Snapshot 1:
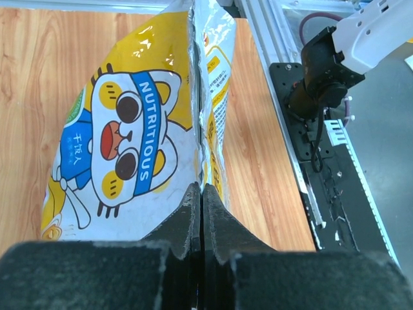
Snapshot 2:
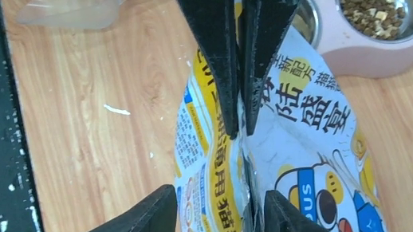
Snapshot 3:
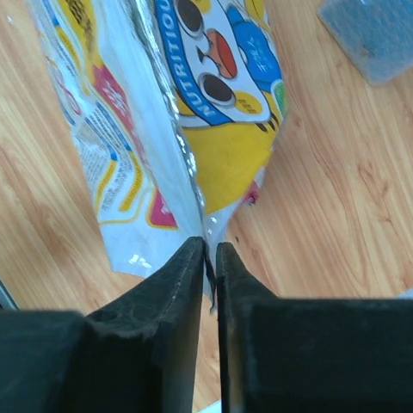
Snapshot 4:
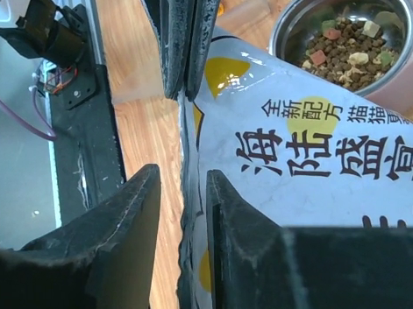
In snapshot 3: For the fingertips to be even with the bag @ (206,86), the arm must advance 11 cm.
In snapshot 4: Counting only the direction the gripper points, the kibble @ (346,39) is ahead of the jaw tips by 23 cm.
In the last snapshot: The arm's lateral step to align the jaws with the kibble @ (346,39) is 16 cm to the right.
